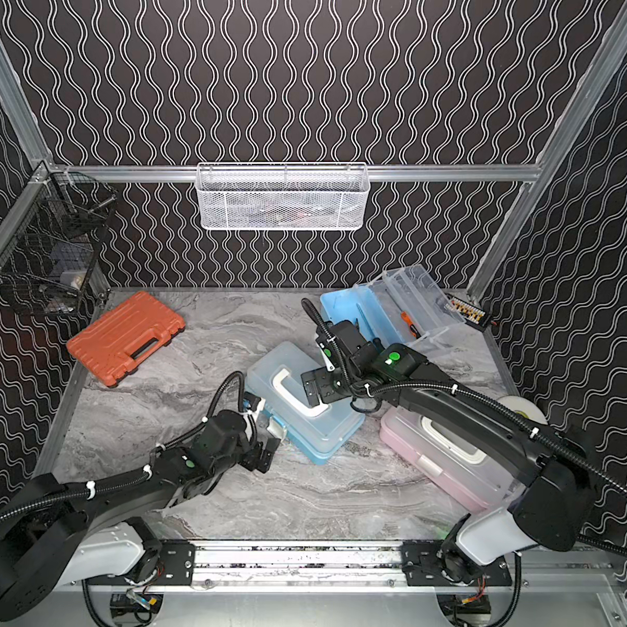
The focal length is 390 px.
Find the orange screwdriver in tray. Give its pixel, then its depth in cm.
(406, 317), 102.8 cm
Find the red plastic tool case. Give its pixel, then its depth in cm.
(123, 340), 104.0 cm
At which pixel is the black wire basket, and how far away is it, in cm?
(54, 274), 86.1 cm
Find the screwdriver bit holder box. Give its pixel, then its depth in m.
(465, 310), 1.151 m
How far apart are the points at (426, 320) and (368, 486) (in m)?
0.446
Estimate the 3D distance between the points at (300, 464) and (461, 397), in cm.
47.7
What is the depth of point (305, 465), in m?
0.883
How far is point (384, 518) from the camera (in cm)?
81.7
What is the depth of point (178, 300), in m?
1.204
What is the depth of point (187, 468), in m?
0.633
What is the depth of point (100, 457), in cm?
89.1
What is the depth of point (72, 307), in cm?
78.0
